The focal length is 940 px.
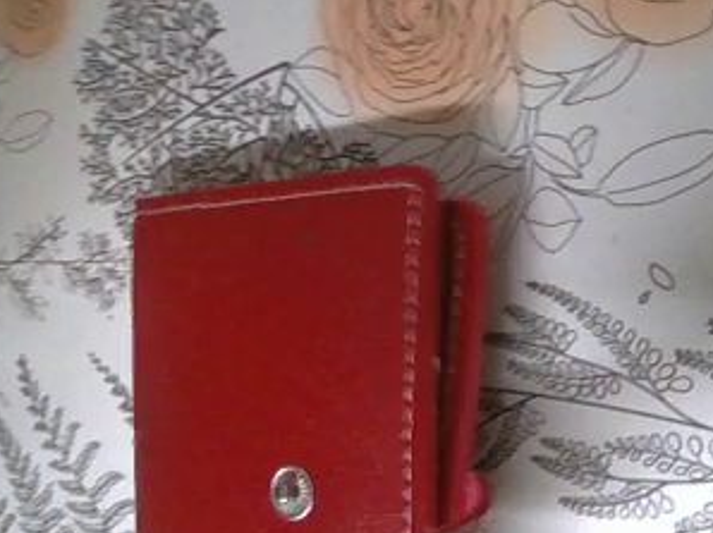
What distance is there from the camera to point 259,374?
15.3 centimetres

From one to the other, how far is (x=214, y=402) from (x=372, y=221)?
45 mm

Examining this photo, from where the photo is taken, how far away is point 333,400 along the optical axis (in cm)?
14.4

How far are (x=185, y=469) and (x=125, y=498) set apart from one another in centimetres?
6.0

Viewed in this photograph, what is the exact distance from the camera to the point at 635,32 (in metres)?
0.135

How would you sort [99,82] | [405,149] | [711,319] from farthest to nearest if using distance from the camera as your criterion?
[99,82]
[405,149]
[711,319]

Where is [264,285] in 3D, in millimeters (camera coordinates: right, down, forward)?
(-15, 3, 152)

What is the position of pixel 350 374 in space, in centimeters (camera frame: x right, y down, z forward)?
(-0.1, 1.6, 14.2)

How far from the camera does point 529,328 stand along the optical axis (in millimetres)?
149

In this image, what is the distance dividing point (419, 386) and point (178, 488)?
55 mm

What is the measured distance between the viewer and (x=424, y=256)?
136mm

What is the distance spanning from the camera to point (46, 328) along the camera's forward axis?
226 millimetres

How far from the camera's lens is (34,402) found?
23.2 cm

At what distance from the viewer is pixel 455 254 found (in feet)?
0.471

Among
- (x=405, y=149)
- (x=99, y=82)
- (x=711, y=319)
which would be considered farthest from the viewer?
(x=99, y=82)

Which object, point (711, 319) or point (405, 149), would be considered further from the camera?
point (405, 149)

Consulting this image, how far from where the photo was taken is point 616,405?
0.467 ft

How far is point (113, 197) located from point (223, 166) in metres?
0.035

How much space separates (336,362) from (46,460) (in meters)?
0.120

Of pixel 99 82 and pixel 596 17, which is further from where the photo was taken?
pixel 99 82

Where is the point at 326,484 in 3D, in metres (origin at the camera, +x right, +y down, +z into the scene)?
(-0.005, 0.034, 0.145)

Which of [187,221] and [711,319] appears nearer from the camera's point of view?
[711,319]

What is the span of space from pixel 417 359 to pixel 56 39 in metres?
0.125
